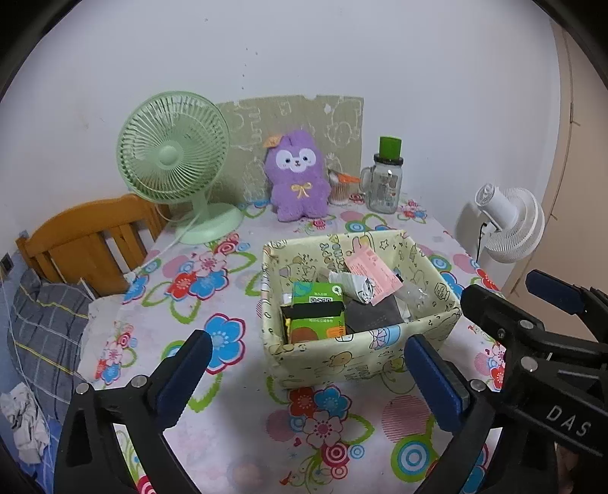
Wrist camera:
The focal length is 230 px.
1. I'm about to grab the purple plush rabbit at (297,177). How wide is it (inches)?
5.2
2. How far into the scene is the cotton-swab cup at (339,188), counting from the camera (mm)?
558
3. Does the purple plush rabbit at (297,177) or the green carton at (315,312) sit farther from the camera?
purple plush rabbit
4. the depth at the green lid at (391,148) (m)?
0.455
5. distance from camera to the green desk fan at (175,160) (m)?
0.317
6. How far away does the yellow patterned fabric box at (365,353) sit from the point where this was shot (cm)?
18.9
